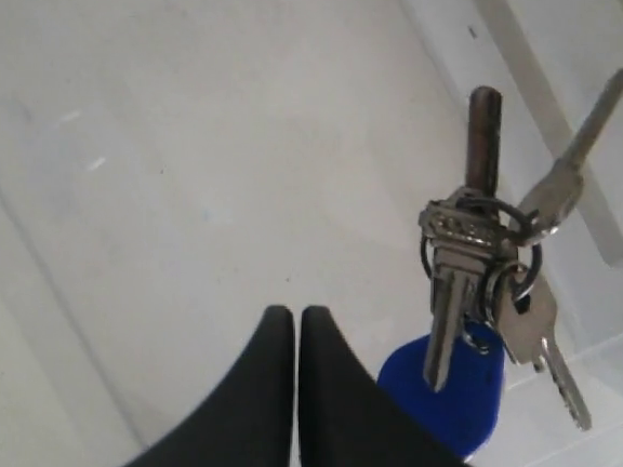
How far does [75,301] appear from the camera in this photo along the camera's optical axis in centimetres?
22.5

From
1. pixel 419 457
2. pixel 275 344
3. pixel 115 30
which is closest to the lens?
pixel 419 457

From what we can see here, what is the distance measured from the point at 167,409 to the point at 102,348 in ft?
0.125

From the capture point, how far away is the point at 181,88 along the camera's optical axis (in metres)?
0.217

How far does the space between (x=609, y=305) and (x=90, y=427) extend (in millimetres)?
232

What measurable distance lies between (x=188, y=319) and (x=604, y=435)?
0.636 ft

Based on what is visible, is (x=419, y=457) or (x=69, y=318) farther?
(x=69, y=318)

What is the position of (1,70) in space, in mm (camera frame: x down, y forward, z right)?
(-66, 211, -125)

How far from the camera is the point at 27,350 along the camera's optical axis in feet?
0.744

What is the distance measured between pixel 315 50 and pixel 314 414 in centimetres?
17.5

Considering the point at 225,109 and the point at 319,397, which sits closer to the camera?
the point at 319,397

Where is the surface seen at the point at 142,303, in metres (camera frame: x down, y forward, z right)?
(0.029, 0.227, -0.072)

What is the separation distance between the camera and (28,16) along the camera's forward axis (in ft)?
0.687

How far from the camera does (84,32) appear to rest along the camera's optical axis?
21.2 cm

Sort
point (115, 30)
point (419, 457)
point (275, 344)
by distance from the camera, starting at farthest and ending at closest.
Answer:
point (115, 30) → point (275, 344) → point (419, 457)

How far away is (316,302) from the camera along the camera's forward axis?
23.3 cm

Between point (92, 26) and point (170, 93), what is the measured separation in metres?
0.040

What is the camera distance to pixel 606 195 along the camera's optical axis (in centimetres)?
23.3

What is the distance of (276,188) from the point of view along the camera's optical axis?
0.226 m

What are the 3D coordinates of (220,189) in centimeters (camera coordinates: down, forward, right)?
(-1.9, 22.3, -3.9)

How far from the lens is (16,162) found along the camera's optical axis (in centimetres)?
21.6

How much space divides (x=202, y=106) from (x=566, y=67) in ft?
0.503

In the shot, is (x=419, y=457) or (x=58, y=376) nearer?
(x=419, y=457)
